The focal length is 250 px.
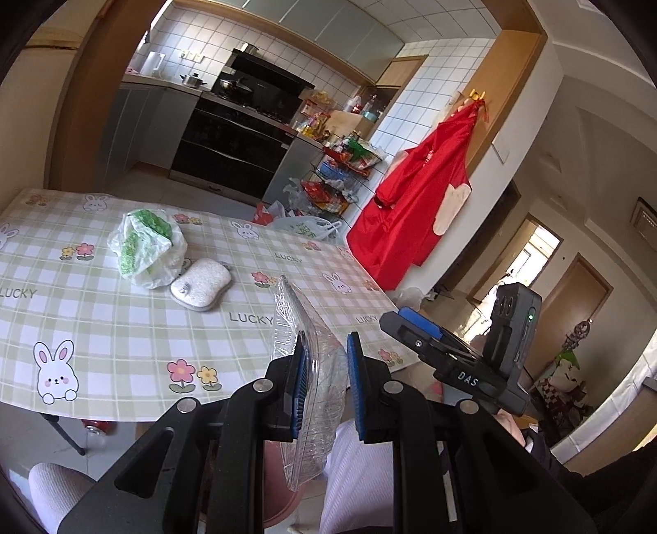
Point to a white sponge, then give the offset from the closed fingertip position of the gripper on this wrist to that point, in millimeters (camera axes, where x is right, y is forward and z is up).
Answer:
(201,284), offset (-234, 303, 14)

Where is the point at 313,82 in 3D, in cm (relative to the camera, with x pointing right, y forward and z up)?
(-14.5, 213.3, 203.1)

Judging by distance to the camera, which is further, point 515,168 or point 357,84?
point 357,84

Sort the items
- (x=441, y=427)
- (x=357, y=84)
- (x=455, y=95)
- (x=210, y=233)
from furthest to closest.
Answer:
(x=357, y=84), (x=455, y=95), (x=210, y=233), (x=441, y=427)

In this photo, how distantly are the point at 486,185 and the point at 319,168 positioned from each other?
1.18 metres

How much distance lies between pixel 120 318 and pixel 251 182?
2086 millimetres

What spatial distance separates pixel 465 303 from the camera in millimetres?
4122

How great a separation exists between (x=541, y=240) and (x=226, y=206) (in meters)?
5.15

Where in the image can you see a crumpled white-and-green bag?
[144,249]

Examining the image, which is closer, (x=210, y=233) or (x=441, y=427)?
(x=441, y=427)

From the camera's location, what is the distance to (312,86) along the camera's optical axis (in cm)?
203.0

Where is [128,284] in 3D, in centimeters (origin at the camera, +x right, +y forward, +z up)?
(-35.1, 34.6, -2.1)

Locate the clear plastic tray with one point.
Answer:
(312, 370)

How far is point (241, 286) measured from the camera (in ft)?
1.74

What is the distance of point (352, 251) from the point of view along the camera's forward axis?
1.40 meters

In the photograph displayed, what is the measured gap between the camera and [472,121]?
0.89m

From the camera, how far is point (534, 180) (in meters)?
3.02

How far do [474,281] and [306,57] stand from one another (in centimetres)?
435.6

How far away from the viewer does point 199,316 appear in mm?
397

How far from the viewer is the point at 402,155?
1.23m
